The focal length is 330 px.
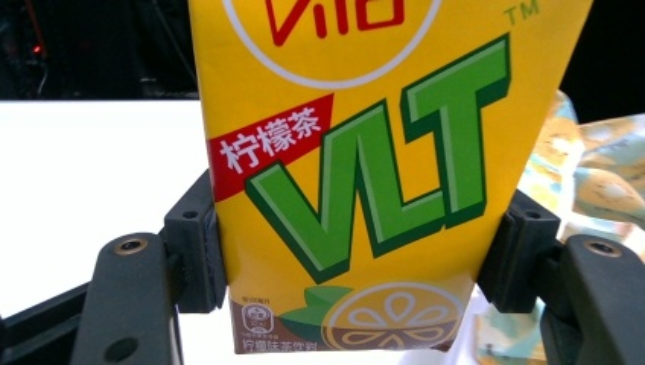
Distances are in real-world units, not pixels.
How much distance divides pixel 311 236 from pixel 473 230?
0.036 metres

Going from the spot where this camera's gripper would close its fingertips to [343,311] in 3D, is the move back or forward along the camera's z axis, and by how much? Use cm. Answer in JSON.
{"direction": "back", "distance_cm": 2.9}

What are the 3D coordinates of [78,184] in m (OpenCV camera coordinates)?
(-0.175, 0.001, 0.235)

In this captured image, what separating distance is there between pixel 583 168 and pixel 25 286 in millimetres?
407

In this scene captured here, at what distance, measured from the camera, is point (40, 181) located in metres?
0.225

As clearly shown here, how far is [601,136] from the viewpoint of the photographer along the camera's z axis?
29.1 cm

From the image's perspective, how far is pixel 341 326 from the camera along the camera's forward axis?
85 mm

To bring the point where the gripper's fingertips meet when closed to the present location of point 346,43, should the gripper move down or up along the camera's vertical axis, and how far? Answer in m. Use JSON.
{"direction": "up", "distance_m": 0.024}

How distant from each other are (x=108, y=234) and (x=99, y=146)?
0.204 feet

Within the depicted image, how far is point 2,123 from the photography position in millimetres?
203

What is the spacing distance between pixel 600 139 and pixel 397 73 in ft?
1.092

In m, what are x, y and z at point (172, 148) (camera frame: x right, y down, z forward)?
(-0.112, -0.026, 0.246)

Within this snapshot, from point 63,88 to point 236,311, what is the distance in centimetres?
198.5

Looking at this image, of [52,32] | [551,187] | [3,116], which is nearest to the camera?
[3,116]

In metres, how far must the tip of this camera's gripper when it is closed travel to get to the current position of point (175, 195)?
0.199

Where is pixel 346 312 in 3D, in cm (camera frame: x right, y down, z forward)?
(0.6, 3.3, 8.3)

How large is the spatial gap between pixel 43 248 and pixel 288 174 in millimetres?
237

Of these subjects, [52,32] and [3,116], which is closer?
[3,116]

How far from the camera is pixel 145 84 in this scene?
6.138 ft

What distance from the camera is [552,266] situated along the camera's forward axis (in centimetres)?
6.8

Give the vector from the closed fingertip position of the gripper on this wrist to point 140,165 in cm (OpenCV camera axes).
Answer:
(-14.5, -1.5, 13.2)

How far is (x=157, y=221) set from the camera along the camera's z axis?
247 millimetres

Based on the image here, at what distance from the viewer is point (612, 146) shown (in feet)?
0.914

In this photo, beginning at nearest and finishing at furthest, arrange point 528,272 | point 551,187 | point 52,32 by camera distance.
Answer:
1. point 528,272
2. point 551,187
3. point 52,32

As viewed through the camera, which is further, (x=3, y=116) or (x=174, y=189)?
(x=174, y=189)

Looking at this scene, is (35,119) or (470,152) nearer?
(470,152)

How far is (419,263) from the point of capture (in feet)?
0.250
